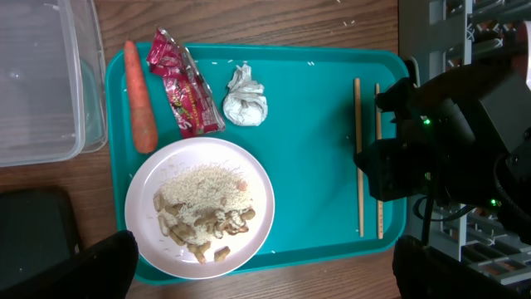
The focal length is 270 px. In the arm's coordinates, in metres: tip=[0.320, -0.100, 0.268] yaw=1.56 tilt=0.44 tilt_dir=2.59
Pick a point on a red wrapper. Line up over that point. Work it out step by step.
Red wrapper: at (200, 120)
Where the gripper would land: (217, 158)
Gap right in the picture ~ -0.022 m
Gap up in the picture ~ 0.049 m
Picture right, in the arm's axes = (cos(yaw), sin(yaw)) = (cos(1.56), sin(1.56)) = (0.011, 1.000)
Picture up, in the arm's axes = (-sin(yaw), cos(yaw)) = (-1.000, 0.011)
Move = gap right * picture right + gap up * picture up = -0.022 * (0.011, 1.000) + 0.049 * (-1.000, 0.011) = (-0.049, -0.021) m
New position = tip + move = (0.320, -0.100) + (-0.049, -0.021) = (0.271, -0.121) m
Distance to move = sqrt((-0.049)**2 + (-0.021)**2) = 0.053 m
Lined up before the move (within 0.02 m)? 0.053 >= 0.02, so no
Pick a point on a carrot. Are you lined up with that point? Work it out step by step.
Carrot: at (143, 117)
Where the gripper would land: (217, 158)
Gap right in the picture ~ -0.087 m
Gap up in the picture ~ 0.051 m
Picture right, in the arm's axes = (cos(yaw), sin(yaw)) = (cos(1.56), sin(1.56)) = (0.011, 1.000)
Picture up, in the arm's axes = (-sin(yaw), cos(yaw)) = (-1.000, 0.011)
Move = gap right * picture right + gap up * picture up = -0.087 * (0.011, 1.000) + 0.051 * (-1.000, 0.011) = (-0.052, -0.086) m
New position = tip + move = (0.320, -0.100) + (-0.052, -0.086) = (0.268, -0.186) m
Distance to move = sqrt((-0.052)**2 + (-0.086)**2) = 0.100 m
Lined up (within 0.02 m)? 0.100 >= 0.02, so no
